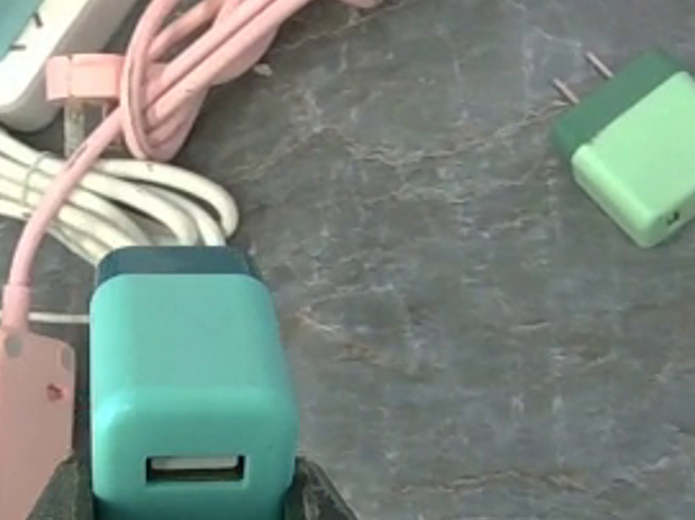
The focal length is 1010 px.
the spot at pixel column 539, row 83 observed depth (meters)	0.358
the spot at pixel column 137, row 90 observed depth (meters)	0.353
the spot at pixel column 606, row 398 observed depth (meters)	0.317
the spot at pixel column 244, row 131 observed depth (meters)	0.388
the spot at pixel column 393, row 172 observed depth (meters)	0.363
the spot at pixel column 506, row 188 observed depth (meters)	0.349
